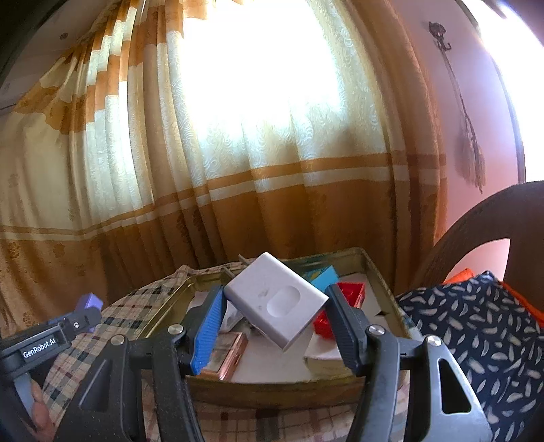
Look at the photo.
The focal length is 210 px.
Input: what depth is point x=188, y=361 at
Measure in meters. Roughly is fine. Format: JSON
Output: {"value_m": 0.06}
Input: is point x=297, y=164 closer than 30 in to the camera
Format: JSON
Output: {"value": true}
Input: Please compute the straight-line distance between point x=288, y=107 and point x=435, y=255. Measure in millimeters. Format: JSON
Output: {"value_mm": 487}
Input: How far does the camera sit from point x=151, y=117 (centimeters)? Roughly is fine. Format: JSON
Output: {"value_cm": 57}
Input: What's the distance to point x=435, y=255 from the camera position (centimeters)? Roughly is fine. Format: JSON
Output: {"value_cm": 34}
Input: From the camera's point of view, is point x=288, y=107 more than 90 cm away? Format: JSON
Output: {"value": false}
